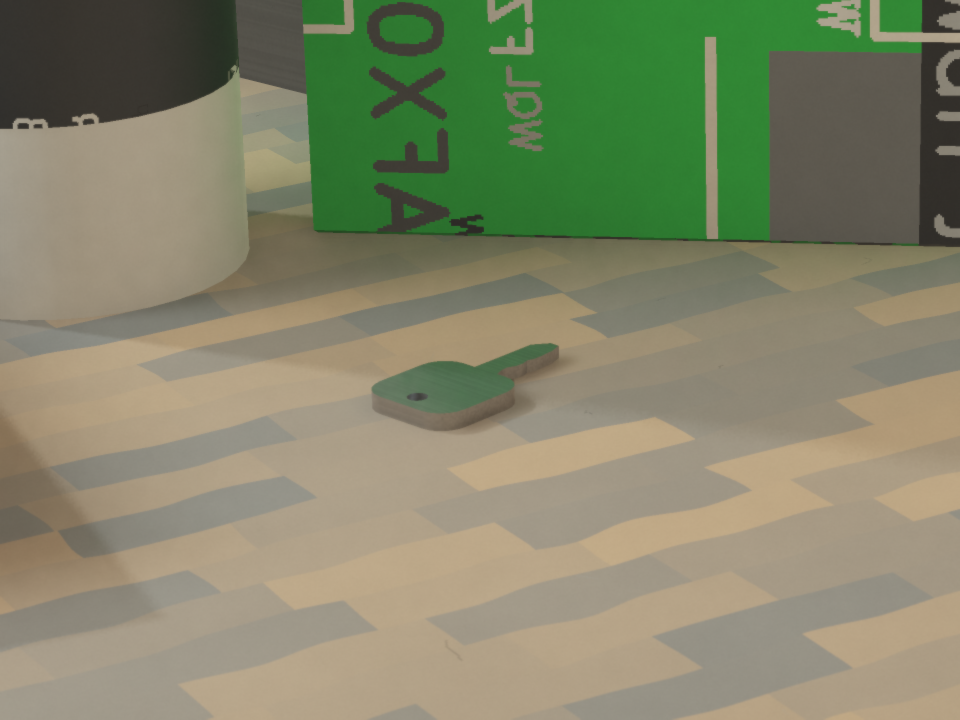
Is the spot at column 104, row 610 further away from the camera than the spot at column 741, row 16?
no
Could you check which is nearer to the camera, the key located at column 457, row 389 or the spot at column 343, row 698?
the spot at column 343, row 698
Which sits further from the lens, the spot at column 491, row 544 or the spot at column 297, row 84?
the spot at column 297, row 84
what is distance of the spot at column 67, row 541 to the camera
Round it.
0.62 metres
